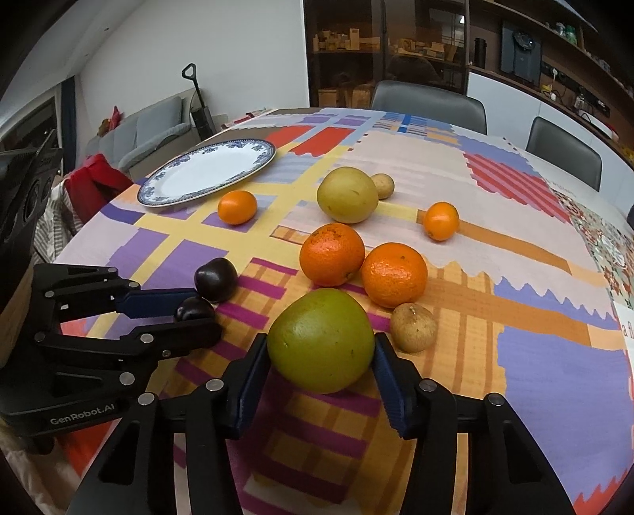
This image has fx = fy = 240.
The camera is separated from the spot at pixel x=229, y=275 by 6 in.
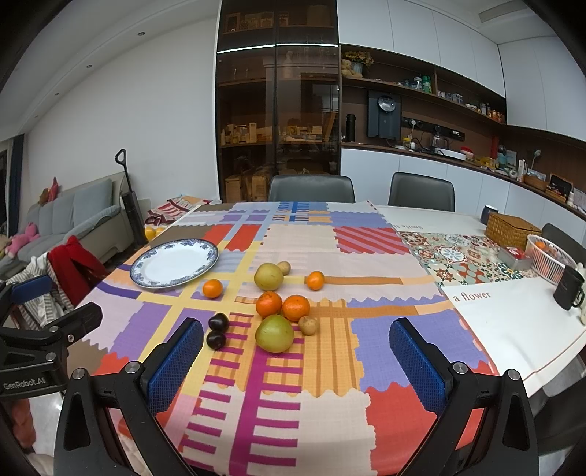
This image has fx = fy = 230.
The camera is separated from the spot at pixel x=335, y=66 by 44 in.
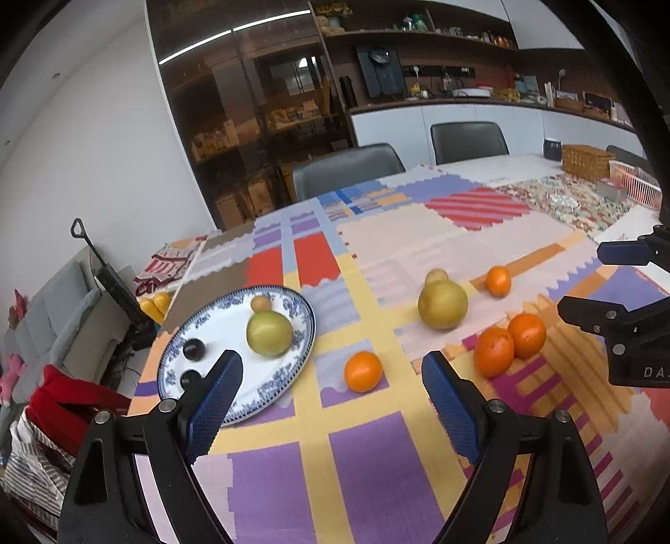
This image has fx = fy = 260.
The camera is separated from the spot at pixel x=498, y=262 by 12 in.
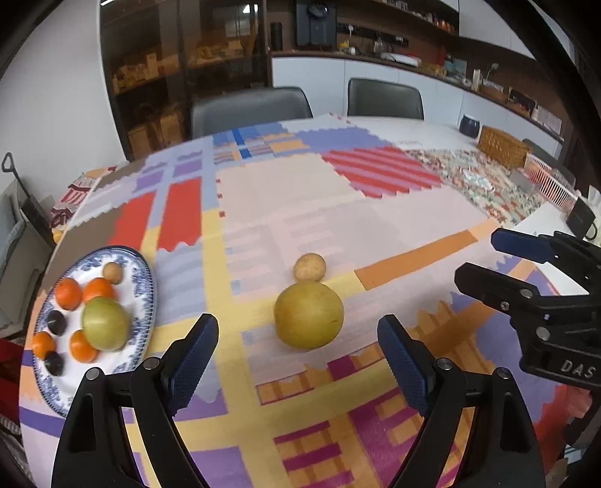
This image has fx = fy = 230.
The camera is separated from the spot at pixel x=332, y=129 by 21 in.
